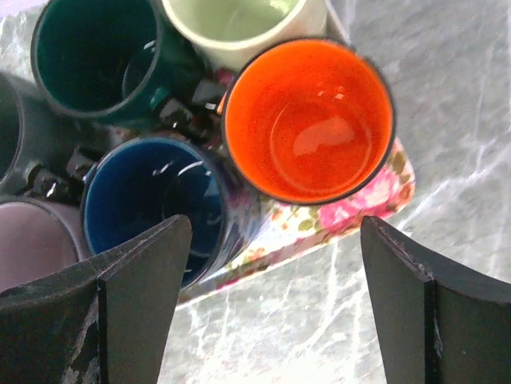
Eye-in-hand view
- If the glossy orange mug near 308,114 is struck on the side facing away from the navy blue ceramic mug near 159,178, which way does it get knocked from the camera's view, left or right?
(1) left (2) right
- 1
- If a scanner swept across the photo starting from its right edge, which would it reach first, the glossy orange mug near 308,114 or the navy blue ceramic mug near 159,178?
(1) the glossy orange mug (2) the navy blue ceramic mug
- 1
